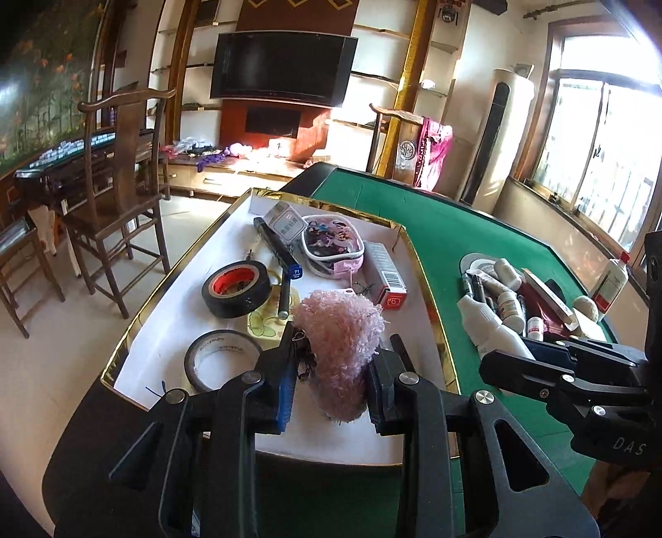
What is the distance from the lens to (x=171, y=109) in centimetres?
183.3

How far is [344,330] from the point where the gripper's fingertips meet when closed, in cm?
3.9

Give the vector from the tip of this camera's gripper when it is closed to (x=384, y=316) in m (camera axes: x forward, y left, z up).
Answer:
(0.123, -0.058, -0.012)

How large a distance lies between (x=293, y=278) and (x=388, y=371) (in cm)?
14.9

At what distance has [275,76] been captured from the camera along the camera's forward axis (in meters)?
1.651

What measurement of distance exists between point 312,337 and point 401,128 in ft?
4.114

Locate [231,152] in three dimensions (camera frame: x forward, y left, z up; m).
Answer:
(2.047, 0.882, 1.089)

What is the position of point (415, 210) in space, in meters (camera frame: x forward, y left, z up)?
(0.559, -0.203, 0.141)

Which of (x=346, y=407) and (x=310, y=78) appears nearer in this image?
(x=346, y=407)

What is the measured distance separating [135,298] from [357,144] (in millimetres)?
2057

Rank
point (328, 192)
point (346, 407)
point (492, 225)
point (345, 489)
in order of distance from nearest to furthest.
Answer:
point (346, 407) → point (345, 489) → point (328, 192) → point (492, 225)

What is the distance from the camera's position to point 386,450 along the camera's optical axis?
0.142 meters

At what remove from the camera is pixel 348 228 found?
0.313 metres

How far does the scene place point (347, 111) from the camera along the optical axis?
1.903 meters

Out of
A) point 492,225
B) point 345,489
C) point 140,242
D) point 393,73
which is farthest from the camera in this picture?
point 393,73

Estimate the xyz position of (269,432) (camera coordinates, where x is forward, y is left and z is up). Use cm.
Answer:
(6.5, 1.8, -5.0)

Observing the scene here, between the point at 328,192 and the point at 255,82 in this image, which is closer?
the point at 328,192

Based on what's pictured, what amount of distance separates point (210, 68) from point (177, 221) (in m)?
1.540

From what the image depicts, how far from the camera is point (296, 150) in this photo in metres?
2.133

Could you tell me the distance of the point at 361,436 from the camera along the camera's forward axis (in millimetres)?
150

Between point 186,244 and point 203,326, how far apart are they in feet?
5.124

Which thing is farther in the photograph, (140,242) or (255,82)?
(255,82)

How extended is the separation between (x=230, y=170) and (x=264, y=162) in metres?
0.313

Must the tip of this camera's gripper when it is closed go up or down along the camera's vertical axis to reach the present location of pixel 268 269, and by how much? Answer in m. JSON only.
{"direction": "up", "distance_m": 0.036}

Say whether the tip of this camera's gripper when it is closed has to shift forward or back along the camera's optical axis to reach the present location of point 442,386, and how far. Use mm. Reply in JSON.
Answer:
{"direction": "forward", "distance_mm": 37}

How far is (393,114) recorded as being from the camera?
0.994 metres

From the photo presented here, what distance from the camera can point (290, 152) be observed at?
7.049 feet
